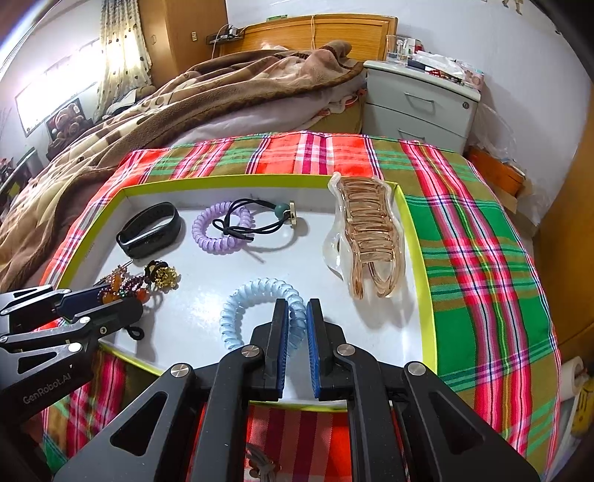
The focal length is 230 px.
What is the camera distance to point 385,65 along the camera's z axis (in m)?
0.520

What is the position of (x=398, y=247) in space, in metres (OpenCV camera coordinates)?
(0.052, -0.001, 0.106)

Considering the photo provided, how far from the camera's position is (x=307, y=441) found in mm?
89

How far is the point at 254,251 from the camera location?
165 mm

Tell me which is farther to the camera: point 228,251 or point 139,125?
point 139,125

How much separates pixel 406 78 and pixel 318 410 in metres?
0.816

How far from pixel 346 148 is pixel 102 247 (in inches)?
11.53

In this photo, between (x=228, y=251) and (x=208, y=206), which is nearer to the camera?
(x=228, y=251)

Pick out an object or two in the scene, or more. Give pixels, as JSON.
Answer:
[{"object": "light blue spiral hair tie", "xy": [238, 312]}]

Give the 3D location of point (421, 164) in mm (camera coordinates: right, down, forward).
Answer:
(151, -101, 230)

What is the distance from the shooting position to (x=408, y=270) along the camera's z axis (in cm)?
13.0

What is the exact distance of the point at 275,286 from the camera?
139 millimetres

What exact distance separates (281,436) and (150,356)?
96mm

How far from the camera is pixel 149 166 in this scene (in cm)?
26.5

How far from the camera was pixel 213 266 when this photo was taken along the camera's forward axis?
6.23 inches

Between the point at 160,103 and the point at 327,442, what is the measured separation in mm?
1136

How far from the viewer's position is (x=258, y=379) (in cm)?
6.6

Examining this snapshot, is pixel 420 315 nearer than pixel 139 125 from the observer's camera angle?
Yes
